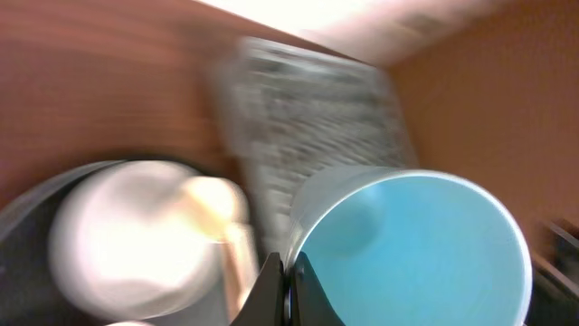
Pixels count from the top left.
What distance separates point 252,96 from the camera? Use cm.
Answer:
Approx. 52.2 cm.
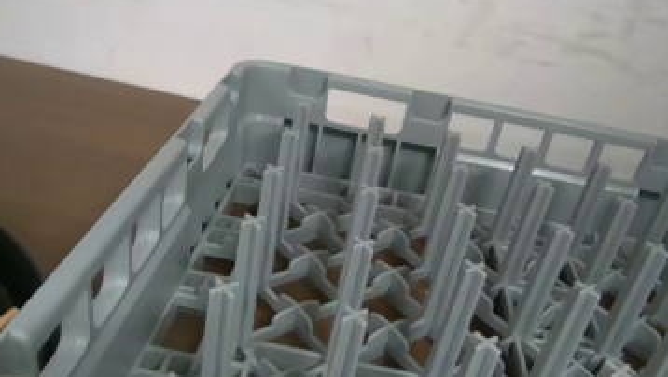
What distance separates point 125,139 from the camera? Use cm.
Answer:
Approx. 53.8 cm.
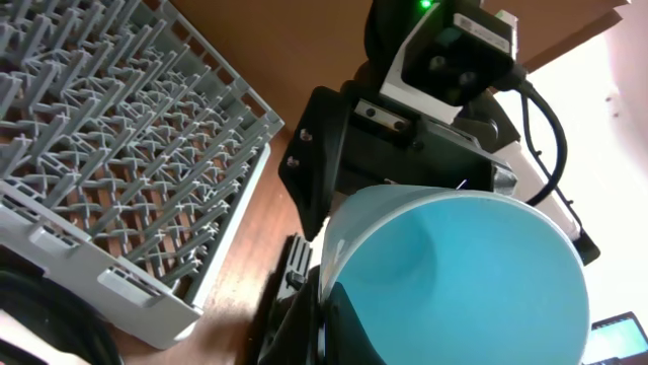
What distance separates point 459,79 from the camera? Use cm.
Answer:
Approx. 17.8 cm.
